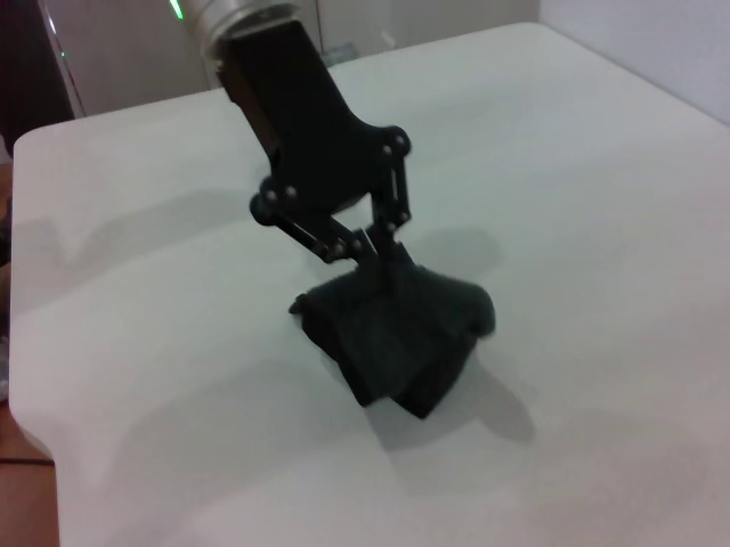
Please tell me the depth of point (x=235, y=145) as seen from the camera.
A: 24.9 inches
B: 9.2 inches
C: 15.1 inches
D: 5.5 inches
A
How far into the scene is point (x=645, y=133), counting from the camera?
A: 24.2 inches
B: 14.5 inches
A
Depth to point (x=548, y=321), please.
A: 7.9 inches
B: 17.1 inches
B
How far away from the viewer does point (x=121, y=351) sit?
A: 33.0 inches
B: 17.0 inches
B
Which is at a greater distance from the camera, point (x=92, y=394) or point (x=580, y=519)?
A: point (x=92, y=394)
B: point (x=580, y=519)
A
